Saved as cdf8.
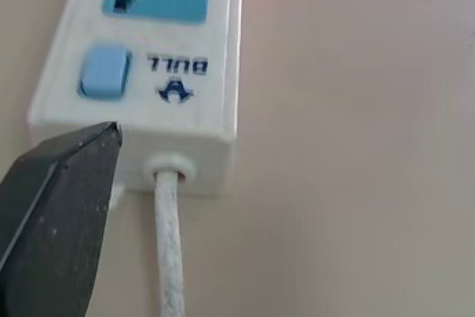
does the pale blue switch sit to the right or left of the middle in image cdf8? left
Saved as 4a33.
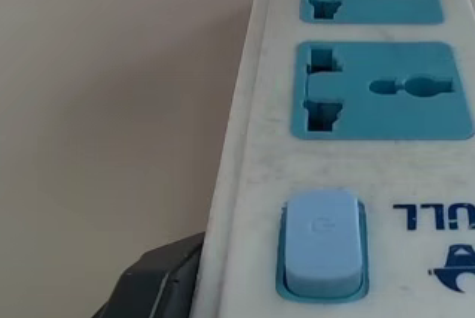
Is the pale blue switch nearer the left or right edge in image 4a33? right
